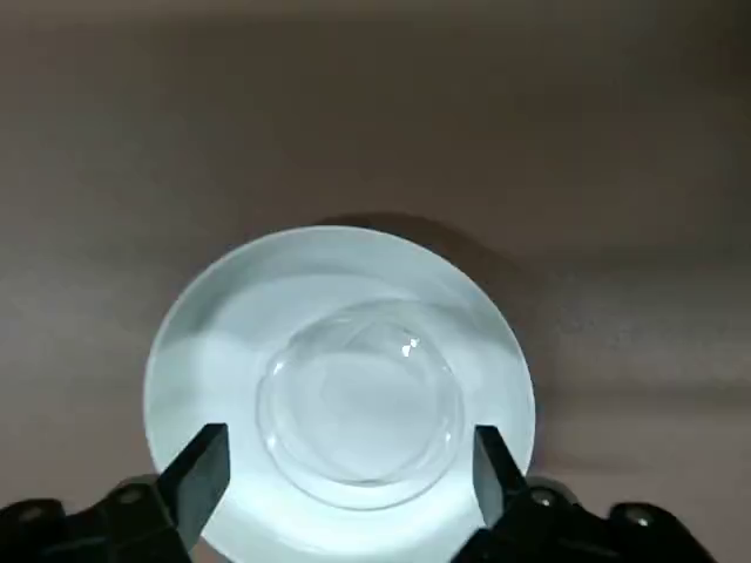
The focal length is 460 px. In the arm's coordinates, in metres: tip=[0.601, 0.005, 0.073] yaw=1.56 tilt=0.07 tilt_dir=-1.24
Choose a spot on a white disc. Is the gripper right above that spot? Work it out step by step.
White disc: pixel (340, 393)
Going straight down, the gripper lands at: (373, 368)
Gap right in the picture ≈ -0.016 m
Gap up in the picture ≈ -0.013 m
Picture right, in the arm's axes = (cos(yaw), sin(yaw)) = (cos(1.56), sin(1.56)) = (0.011, 1.000)
Picture up, in the arm's axes = (-sin(yaw), cos(yaw)) = (-1.000, 0.011)
Move = gap right · picture right + gap up · picture up = -0.016 · (0.011, 1.000) + (-0.013) · (-1.000, 0.011) = (0.013, -0.016) m
Goal = tip + move = (0.601, 0.005) + (0.013, -0.016) = (0.614, -0.011) m
Length of the move = √(0.013² + (-0.016)²) = 0.021 m
Lined up (within 0.02 m)? 0.021 ≥ 0.02, so no
